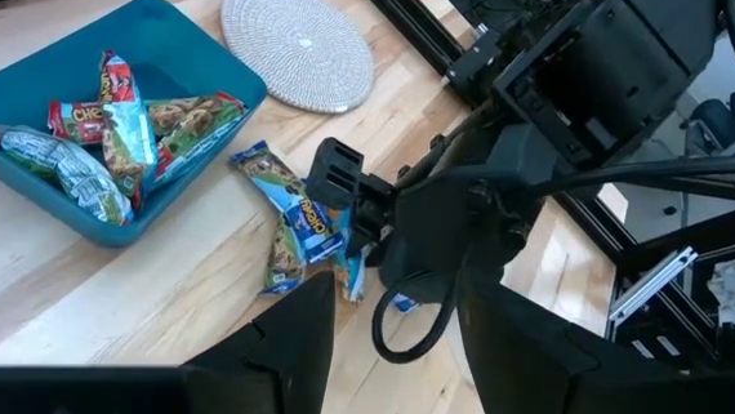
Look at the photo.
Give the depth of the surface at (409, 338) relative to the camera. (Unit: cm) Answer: 41.6 centimetres
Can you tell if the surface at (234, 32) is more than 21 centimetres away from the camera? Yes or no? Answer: yes
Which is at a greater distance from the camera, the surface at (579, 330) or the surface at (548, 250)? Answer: the surface at (548, 250)
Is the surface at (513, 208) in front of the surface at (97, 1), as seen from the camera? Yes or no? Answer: yes
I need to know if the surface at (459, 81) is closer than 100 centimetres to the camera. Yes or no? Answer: yes
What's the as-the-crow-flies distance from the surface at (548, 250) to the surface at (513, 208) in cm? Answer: 46.1 centimetres
